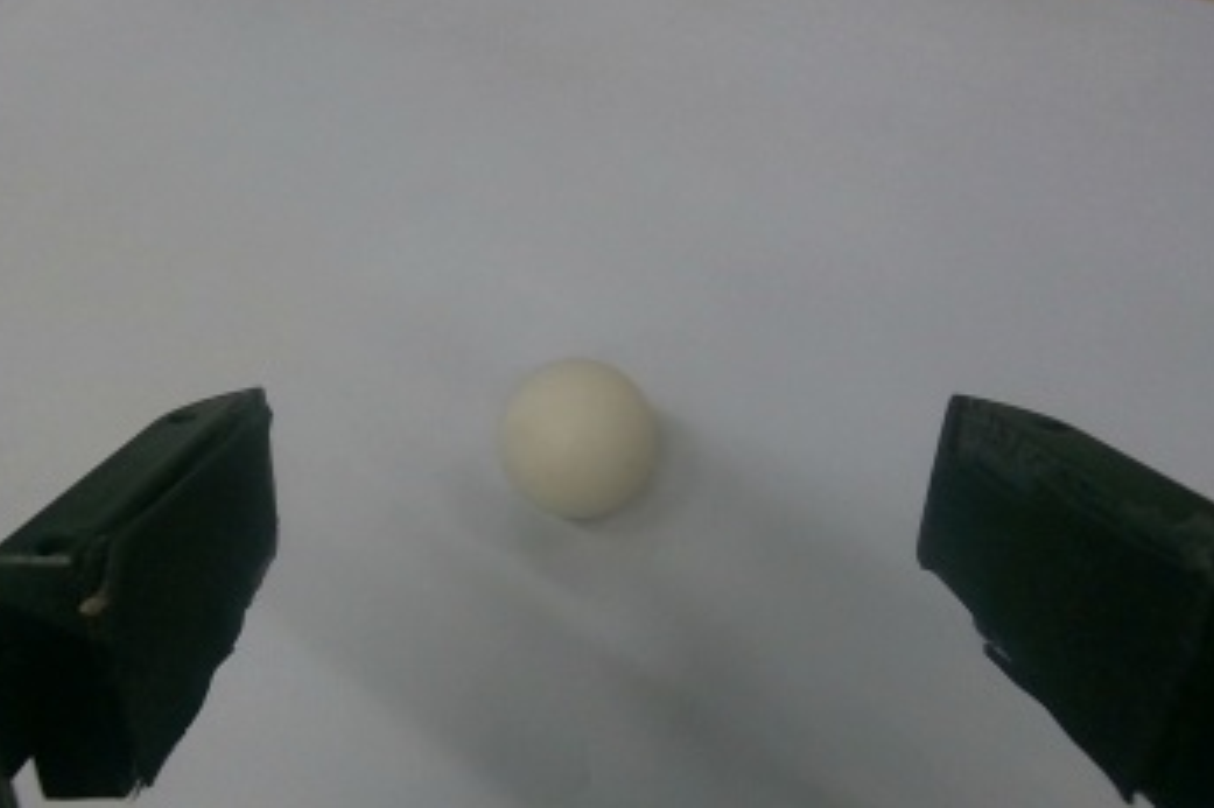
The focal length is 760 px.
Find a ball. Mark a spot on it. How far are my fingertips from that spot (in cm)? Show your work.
Where the fingertips would meet: at (580, 432), depth ~ 11.2 cm
Ball: at (579, 438), depth ~ 18.0 cm
Forward = object depth - fingertip depth = 18.0 - 11.2 = 6.8 cm
Right of the fingertips ~ 0.5 cm
Down from the fingertips ~ 0.6 cm
Distance = sqrt(forward**2 + right**2 + down**2) = sqrt(6.8**2 + 0.5**2 + 0.6**2) = 6.8 cm
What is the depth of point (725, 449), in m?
0.215
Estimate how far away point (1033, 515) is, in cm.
7.3
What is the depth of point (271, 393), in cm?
23.6
